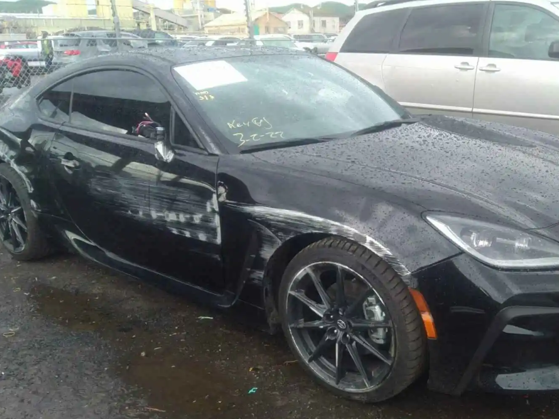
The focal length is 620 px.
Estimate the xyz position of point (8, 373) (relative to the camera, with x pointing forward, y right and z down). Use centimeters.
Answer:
(309, -132, 81)

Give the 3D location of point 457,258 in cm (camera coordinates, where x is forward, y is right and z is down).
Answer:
(217, 64, 18)

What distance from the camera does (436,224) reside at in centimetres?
225

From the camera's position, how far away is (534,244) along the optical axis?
217cm

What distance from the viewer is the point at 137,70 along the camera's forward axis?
343 centimetres

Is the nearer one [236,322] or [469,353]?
[469,353]

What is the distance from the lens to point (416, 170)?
2.58 meters

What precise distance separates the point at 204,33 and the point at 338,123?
21.3 meters

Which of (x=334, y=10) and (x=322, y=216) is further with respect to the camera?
(x=334, y=10)

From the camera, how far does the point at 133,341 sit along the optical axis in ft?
10.9

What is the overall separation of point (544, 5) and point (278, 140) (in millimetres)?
4036

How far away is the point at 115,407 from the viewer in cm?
274

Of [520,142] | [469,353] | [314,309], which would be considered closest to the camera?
[469,353]

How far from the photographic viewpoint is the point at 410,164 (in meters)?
2.66

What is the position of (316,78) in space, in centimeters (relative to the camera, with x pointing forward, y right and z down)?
(362, 22, -75)

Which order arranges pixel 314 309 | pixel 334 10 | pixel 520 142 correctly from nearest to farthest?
pixel 314 309, pixel 520 142, pixel 334 10

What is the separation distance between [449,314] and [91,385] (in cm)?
173

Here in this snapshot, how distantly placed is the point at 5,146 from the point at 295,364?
2.58m

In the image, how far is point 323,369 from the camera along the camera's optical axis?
2.66 m

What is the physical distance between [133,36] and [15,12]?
1282 cm

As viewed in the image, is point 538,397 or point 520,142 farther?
point 520,142

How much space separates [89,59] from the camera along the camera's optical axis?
3872 mm

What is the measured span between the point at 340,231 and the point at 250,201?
19.7 inches
